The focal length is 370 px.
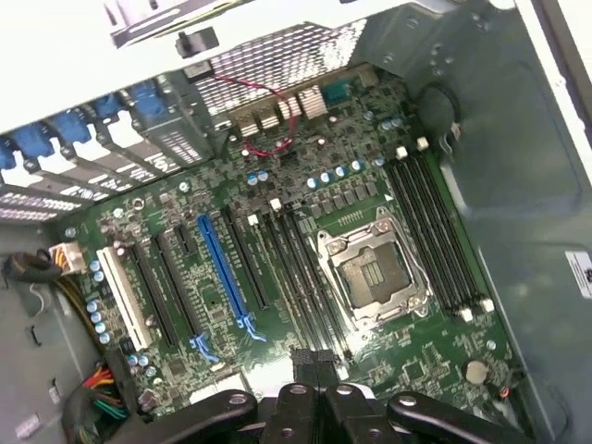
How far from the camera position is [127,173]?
0.263 meters

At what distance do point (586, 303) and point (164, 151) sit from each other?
0.286 metres

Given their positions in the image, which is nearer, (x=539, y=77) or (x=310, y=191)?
(x=539, y=77)

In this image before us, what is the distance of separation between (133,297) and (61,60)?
217 millimetres

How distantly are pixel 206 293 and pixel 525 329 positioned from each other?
0.873 ft

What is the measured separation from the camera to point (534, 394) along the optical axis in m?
0.319

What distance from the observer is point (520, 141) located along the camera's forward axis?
22.0cm

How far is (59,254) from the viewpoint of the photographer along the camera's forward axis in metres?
0.275

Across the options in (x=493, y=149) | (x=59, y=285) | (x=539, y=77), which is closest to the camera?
(x=539, y=77)

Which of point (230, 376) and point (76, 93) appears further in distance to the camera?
point (230, 376)

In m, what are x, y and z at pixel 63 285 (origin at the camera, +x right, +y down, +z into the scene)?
(-0.185, 0.047, 0.287)

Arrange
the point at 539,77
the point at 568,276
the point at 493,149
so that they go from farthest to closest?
the point at 493,149, the point at 568,276, the point at 539,77

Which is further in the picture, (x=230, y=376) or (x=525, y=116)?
(x=230, y=376)

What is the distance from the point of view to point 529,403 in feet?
1.082

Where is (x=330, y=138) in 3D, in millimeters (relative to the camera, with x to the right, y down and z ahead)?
(31, -77, 319)

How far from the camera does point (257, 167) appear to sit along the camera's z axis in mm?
314

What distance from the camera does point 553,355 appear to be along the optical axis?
0.273m

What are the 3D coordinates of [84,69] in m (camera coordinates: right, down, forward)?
(-0.092, -0.069, 0.158)

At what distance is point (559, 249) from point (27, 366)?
13.48 inches

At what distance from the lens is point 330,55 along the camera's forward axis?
253mm

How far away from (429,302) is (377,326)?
0.051 m

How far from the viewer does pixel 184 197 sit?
0.310m

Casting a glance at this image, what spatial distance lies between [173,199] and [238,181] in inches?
2.24
